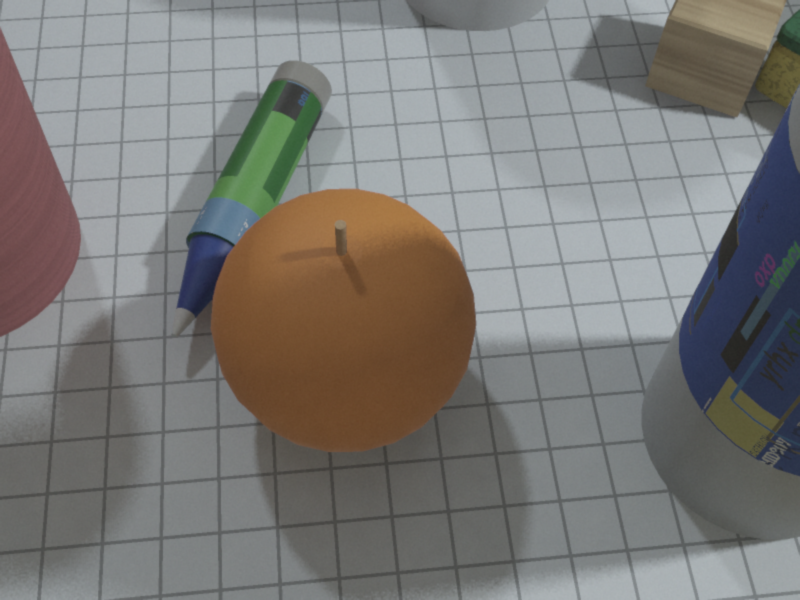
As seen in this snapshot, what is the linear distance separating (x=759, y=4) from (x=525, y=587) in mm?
193

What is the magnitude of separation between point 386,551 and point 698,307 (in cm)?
9.7

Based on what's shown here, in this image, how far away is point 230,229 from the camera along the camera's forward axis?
28.4cm

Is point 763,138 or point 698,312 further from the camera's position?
point 763,138

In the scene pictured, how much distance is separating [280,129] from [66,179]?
2.74 inches

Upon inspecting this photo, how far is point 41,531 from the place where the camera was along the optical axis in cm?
25.6

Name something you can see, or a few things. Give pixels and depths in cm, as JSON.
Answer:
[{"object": "marker", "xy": [251, 179], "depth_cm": 29.3}]

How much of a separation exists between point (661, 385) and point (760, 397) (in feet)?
0.150

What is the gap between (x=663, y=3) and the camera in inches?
14.26

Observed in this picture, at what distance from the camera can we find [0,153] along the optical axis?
243 mm

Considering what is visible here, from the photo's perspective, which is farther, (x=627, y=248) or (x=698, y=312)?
(x=627, y=248)

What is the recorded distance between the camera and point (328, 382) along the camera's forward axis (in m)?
0.226

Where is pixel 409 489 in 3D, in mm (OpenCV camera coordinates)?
(2, 49, 264)

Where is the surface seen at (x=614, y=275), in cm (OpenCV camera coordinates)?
(6.3, -0.7, 30.1)

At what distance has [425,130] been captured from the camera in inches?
12.93

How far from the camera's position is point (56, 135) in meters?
0.324

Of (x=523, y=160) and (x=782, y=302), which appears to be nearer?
(x=782, y=302)

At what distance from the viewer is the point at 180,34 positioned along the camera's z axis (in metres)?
0.348
